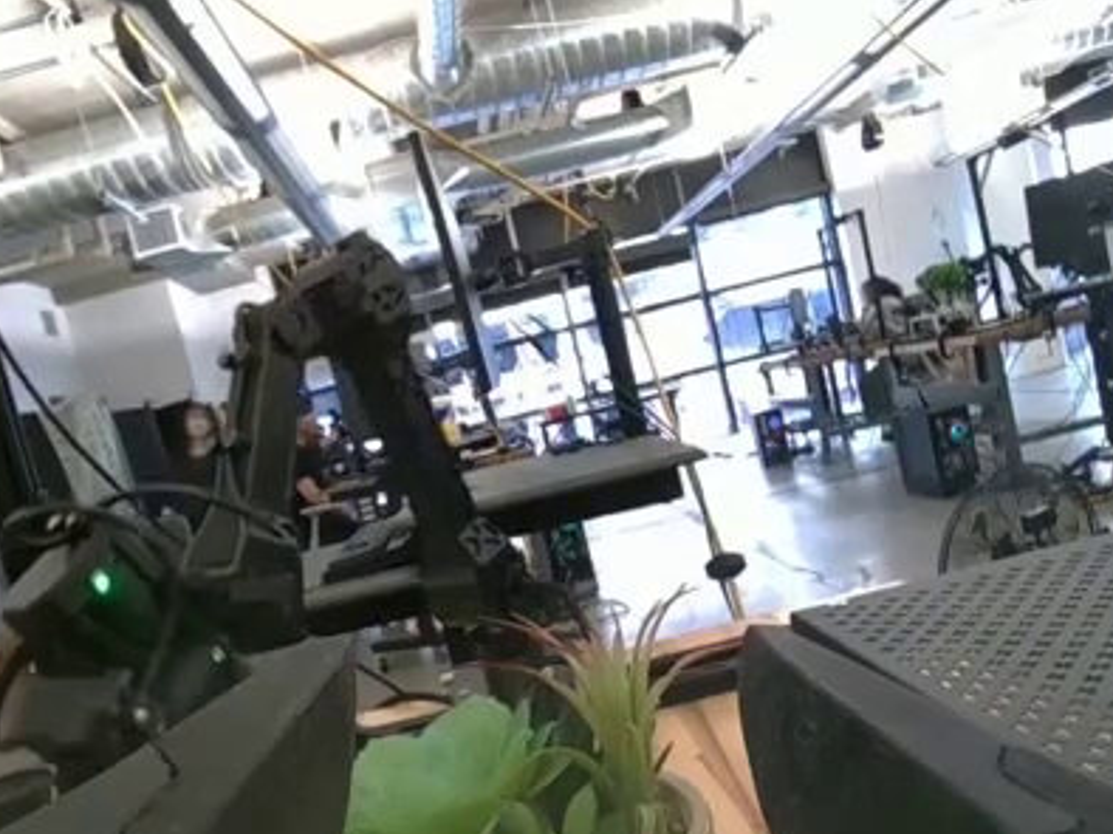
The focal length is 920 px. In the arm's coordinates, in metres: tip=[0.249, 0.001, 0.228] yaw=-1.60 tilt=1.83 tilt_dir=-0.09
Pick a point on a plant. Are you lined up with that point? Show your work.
Plant: at (535, 801)
Where the gripper would land if it went straight down: below the image
Gap right in the image ≈ -0.011 m
Gap up in the image ≈ 0.194 m
Image right, in the arm's axes = (cos(yaw), sin(yaw)) = (cos(-1.60), sin(-1.60)) = (-0.029, -1.000)
Image up, in the arm's axes = (-sin(yaw), cos(yaw)) = (1.000, -0.029)
Move = gap right * image right + gap up * image up = -0.011 * (-0.029, -1.000) + 0.194 * (1.000, -0.029) = (0.194, 0.005) m
Goal = tip + move = (0.249, 0.001) + (0.194, 0.005) = (0.443, 0.006) m
Distance to move = sqrt(0.194^2 + 0.005^2) = 0.194 m
Lined up (within 0.02 m)? 0.194 >= 0.02, so no
